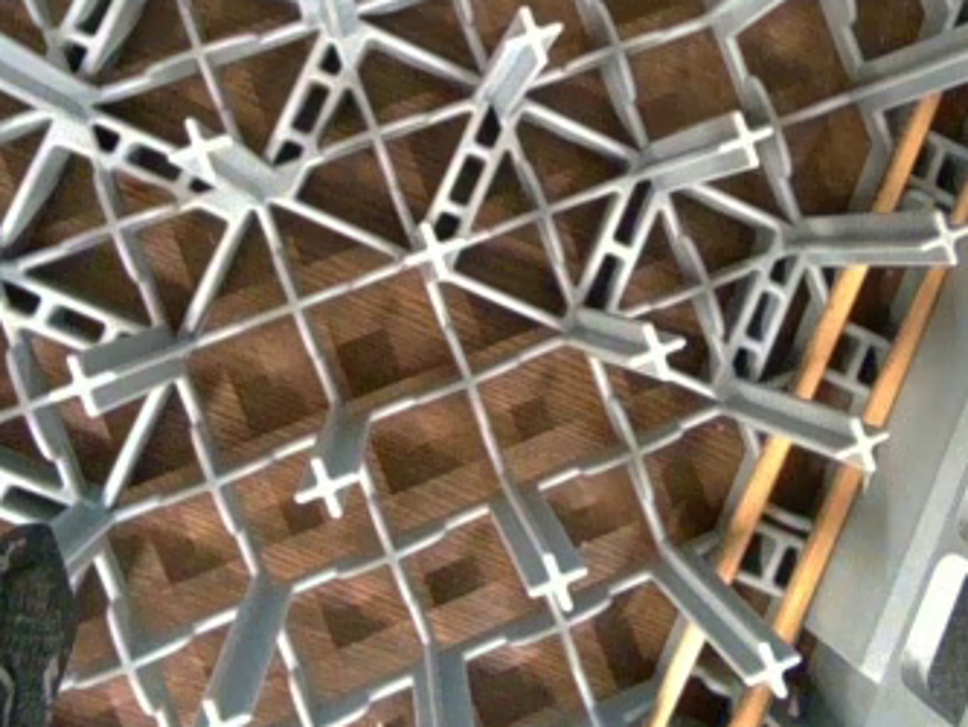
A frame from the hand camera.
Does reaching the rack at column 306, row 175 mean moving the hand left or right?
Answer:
left
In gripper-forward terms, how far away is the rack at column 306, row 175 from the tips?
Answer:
185 mm
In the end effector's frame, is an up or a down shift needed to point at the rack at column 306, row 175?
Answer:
down
